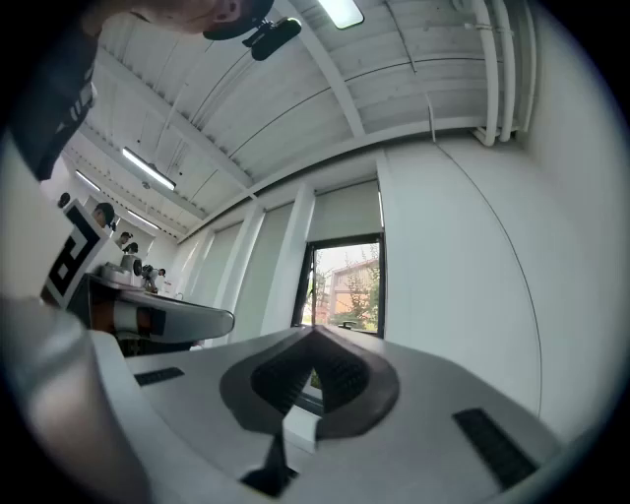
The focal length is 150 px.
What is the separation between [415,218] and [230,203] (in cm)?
263.5

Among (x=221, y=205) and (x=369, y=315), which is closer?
(x=369, y=315)

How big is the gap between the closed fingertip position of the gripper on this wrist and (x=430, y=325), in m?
0.74

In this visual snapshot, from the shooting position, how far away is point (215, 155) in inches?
59.82

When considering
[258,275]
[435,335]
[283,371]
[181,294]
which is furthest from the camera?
[181,294]

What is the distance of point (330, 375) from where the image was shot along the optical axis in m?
0.08

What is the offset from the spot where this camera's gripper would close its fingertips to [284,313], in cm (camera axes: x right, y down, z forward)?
(-25.0, 43.2, 103.3)

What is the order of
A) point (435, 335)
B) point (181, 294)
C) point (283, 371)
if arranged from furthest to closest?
1. point (181, 294)
2. point (435, 335)
3. point (283, 371)

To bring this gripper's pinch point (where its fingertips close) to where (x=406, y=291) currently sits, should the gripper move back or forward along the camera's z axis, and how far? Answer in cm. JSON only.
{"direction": "forward", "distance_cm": 56.0}

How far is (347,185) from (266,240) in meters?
1.18

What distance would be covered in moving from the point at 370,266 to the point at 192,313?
1280 millimetres

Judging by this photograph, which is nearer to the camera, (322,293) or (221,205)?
(322,293)

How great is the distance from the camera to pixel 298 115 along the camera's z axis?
1188mm

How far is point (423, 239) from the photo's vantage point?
727 millimetres

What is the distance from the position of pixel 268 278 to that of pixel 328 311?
28.10 inches

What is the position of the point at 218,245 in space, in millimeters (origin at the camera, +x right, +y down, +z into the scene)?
(-1962, -161, 2635)

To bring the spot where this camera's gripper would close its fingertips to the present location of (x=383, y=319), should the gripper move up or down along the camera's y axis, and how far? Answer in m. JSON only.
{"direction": "down", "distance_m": 0.378}

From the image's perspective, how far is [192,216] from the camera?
2.79m

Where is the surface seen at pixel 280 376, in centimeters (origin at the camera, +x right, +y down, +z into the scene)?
(-2.1, 7.0, 6.9)

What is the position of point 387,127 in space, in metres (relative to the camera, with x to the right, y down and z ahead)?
(0.667, -1.194, 1.073)

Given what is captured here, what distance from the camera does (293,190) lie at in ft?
5.86

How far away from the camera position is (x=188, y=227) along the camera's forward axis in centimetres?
355.2

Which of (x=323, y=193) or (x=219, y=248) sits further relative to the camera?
(x=219, y=248)

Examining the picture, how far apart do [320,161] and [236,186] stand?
142.3 cm

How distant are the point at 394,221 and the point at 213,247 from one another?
3.23 m

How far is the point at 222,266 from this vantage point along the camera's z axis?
7.084ft

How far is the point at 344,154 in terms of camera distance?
1.49 meters
